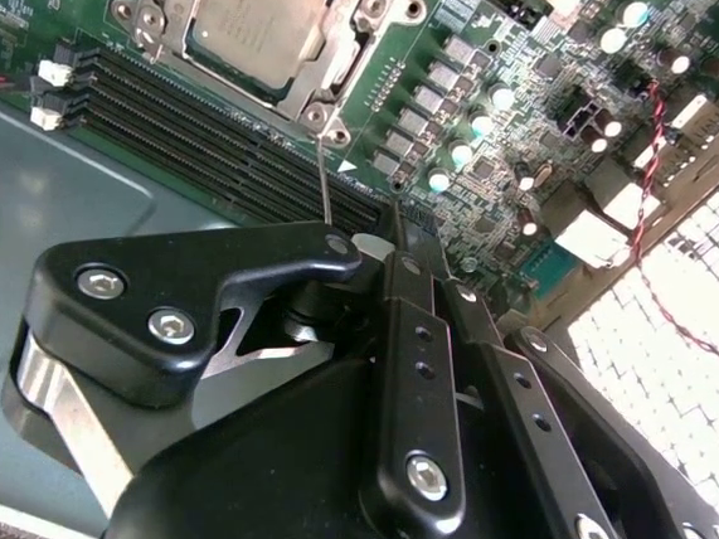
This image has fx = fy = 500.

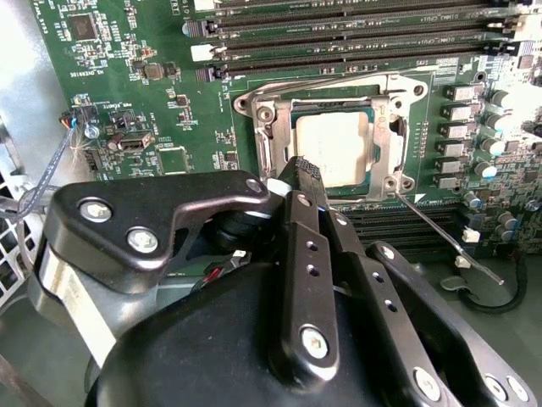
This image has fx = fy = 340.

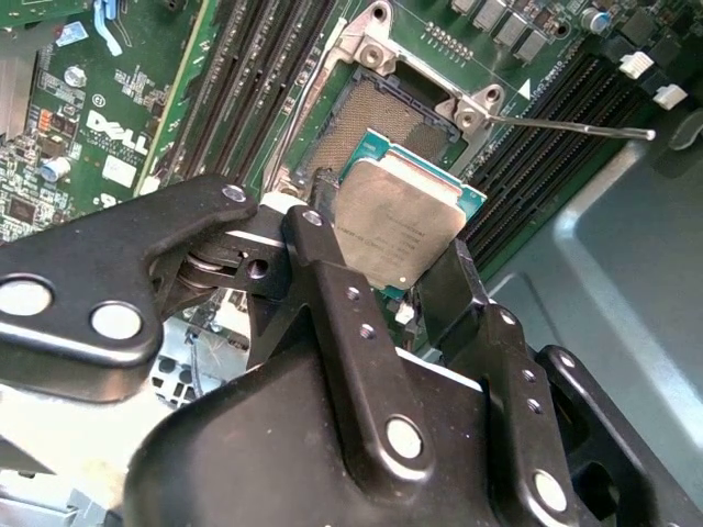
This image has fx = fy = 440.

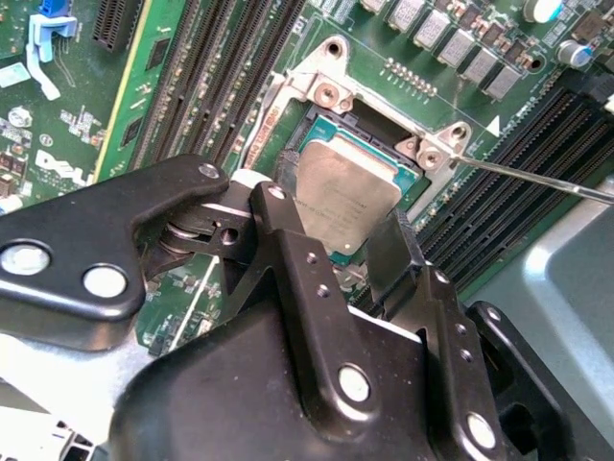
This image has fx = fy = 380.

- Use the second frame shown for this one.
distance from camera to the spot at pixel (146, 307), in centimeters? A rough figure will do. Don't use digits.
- Seven centimetres
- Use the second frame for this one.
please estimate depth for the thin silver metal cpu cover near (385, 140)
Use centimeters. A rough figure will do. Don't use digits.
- Seventeen centimetres
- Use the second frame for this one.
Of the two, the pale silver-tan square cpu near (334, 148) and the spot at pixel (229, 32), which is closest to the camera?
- The spot at pixel (229, 32)
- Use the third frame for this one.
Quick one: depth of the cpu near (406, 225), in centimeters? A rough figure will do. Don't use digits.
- Fifteen centimetres
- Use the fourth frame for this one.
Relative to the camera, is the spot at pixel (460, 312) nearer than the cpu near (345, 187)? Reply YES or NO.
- YES
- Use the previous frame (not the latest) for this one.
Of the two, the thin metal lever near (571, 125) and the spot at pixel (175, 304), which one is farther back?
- The thin metal lever near (571, 125)
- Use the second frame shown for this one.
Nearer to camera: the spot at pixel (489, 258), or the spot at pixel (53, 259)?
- The spot at pixel (53, 259)
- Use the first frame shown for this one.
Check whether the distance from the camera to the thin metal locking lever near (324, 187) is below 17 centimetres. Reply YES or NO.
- NO
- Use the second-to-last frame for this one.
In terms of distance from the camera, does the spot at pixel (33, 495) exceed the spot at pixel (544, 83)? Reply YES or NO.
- YES
